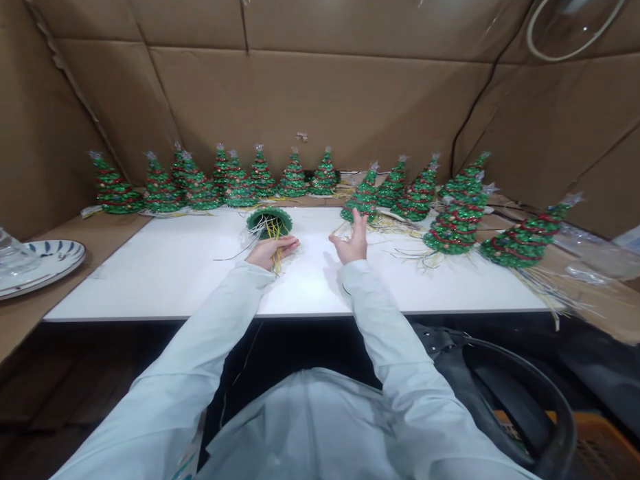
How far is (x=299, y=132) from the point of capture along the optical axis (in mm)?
650

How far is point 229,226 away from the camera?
1.781 ft

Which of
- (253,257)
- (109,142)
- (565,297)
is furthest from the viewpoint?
(109,142)

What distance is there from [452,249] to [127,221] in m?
0.79

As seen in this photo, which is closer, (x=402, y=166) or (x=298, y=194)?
(x=402, y=166)

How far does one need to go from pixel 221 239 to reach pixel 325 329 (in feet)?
1.39

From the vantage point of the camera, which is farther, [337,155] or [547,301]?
[337,155]

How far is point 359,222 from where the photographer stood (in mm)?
401

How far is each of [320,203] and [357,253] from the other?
0.38m

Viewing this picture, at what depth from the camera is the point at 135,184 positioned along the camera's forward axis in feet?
2.29

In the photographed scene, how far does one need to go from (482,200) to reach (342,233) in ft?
0.96

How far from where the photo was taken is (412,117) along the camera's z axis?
674 mm

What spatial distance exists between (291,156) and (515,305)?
0.70m

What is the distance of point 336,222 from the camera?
0.60 meters

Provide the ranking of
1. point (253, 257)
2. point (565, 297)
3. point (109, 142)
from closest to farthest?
point (253, 257) → point (565, 297) → point (109, 142)

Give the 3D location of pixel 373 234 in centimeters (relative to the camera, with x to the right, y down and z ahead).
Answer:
(13.5, -1.7, 56.0)

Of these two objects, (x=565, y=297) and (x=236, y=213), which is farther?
(x=236, y=213)

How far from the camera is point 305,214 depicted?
0.63m

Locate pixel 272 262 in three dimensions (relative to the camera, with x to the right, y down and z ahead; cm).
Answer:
(-9.1, 5.6, 40.7)

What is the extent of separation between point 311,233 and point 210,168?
434mm

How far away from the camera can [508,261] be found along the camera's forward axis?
478mm

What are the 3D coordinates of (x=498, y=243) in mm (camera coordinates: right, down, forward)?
(379, 11, 487)

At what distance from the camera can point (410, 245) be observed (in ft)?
1.75
